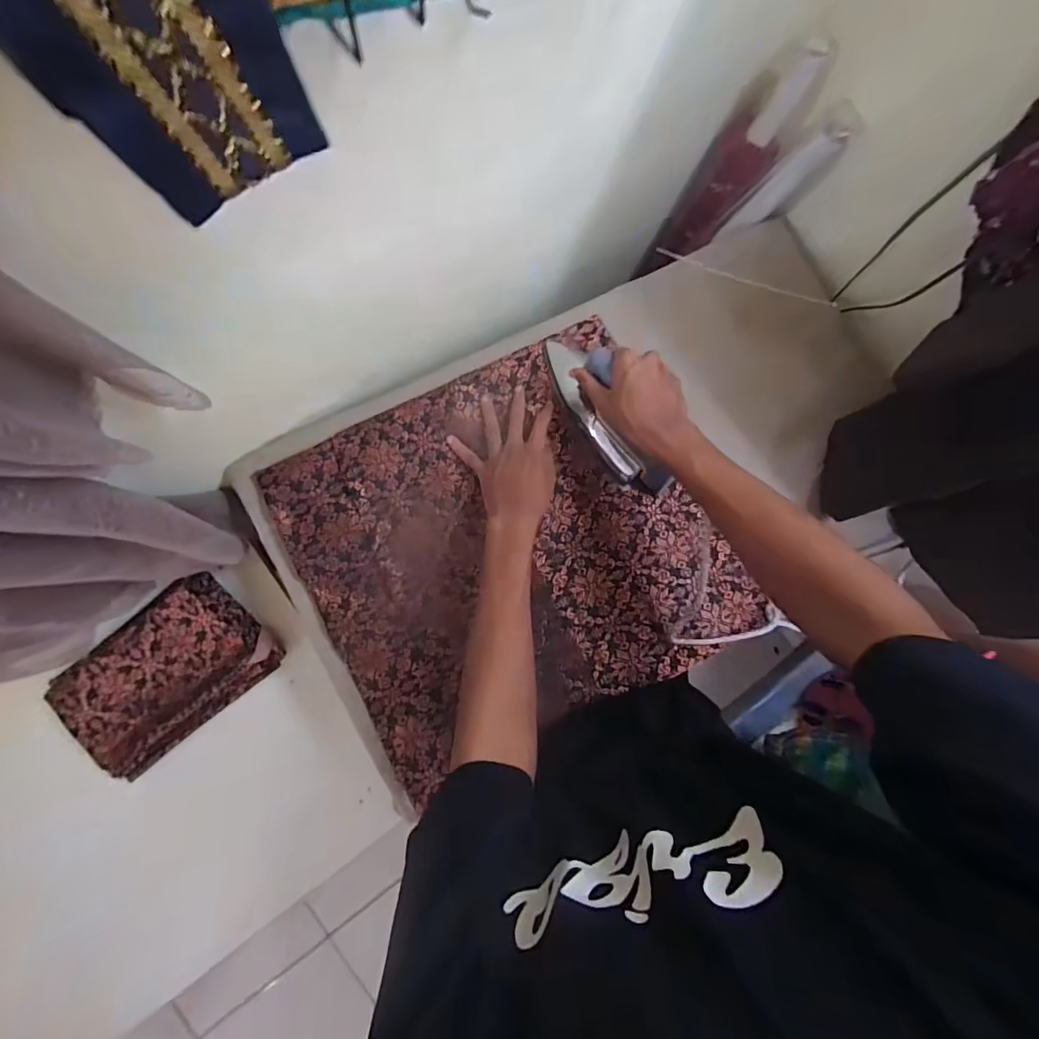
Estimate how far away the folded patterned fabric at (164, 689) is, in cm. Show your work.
Edge pixels: (78, 744), (246, 609)
True span ≈ 29.4 cm
Span in the image = √((246 − 78)² + (744 − 609)²) = 216 px
Focal length ≈ 480 px
Distance from the camera = focal length × true span ÷ span in the image = 480 × 29.4 ÷ 216 = 65.3 cm
